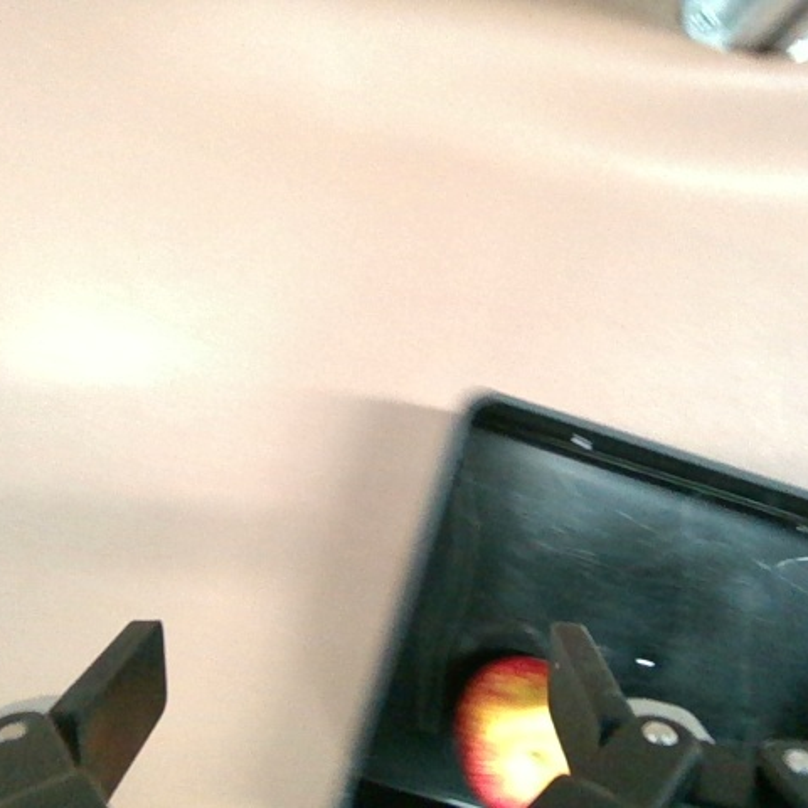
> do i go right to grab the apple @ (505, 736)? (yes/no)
Yes.
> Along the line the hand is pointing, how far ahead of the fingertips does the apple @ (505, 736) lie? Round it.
Something like 14 centimeters.
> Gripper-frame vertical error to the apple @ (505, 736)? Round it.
The gripper should go 11 centimeters down.
